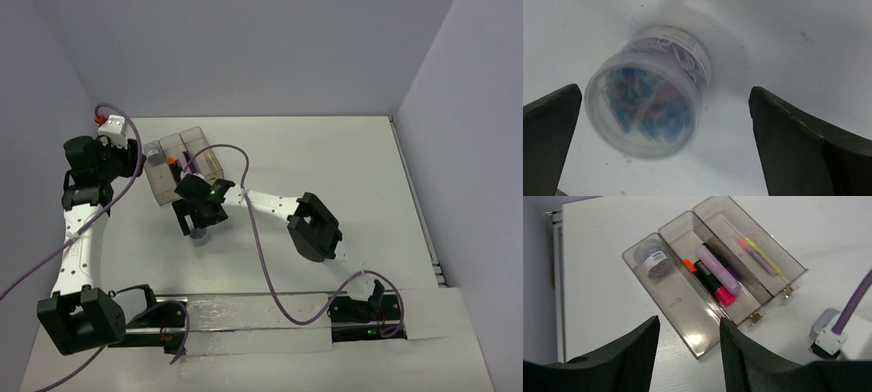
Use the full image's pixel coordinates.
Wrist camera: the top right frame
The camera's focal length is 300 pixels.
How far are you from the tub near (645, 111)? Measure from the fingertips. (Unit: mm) 13
